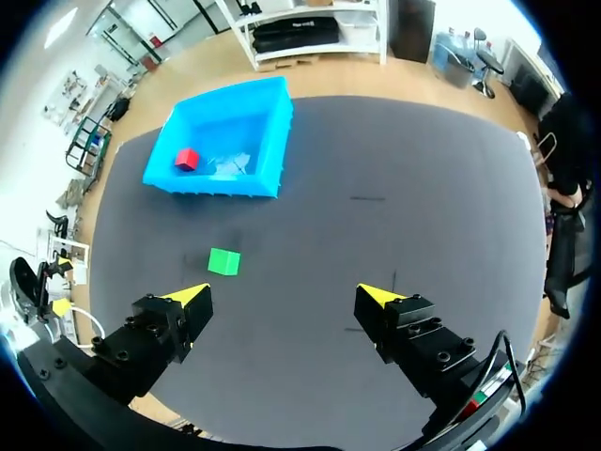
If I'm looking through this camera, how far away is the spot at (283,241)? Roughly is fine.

about 0.25 meters

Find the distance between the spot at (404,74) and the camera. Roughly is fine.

about 1.05 meters

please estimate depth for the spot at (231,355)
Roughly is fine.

about 0.23 meters

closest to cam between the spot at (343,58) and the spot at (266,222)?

the spot at (266,222)

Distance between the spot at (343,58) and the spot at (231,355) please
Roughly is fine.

about 1.90 meters

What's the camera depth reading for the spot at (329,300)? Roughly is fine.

about 0.22 meters

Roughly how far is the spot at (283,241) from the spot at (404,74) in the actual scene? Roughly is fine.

about 1.66 meters

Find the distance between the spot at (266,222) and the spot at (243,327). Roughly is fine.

about 0.15 meters

